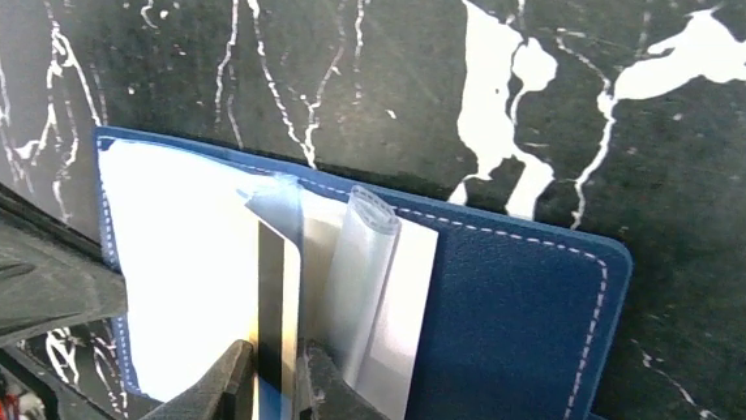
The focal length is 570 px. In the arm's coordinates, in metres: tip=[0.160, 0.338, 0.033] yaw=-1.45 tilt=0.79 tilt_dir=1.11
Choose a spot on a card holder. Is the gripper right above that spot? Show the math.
Card holder: pixel (530, 278)
Spot straight below the gripper: (273, 351)
Error right in the image ≈ 0.055 m
Error up in the image ≈ 0.033 m
Image right, in the arm's axes = (cos(yaw), sin(yaw)) = (cos(-1.45), sin(-1.45)) = (0.121, -0.993)
Image up, in the arm's axes = (-sin(yaw), cos(yaw)) = (0.993, 0.121)
Move = error right × image right + error up × image up = 0.055 × (0.121, -0.993) + 0.033 × (0.993, 0.121) = (0.039, -0.051) m
Target = tip + move = (0.160, 0.338) + (0.039, -0.051) = (0.199, 0.287) m
Length of the move = √(0.039² + (-0.051)²) = 0.064 m
Lined up (within 0.02 m)? 0.064 ≥ 0.02, so no
